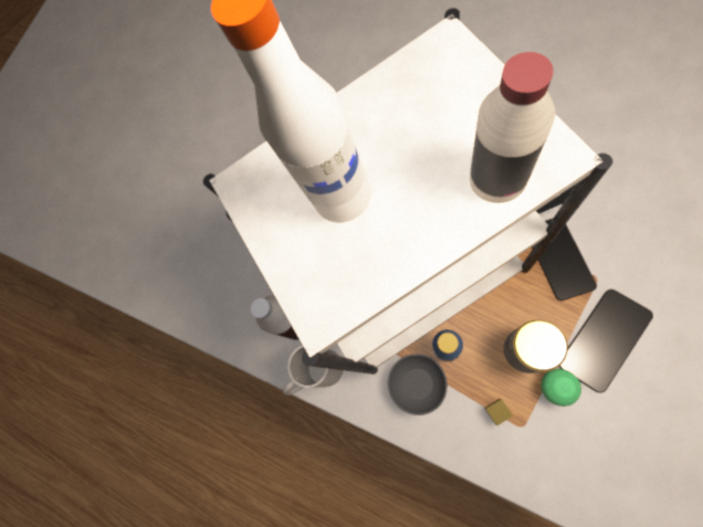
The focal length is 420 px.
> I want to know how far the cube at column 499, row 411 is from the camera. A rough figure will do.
roughly 666 millimetres
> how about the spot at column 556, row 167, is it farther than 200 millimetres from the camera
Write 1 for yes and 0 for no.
1
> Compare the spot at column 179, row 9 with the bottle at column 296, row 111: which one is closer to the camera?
the bottle at column 296, row 111
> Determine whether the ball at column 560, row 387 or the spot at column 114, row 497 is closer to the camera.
the ball at column 560, row 387
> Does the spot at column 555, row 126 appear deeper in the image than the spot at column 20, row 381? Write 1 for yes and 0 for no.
0
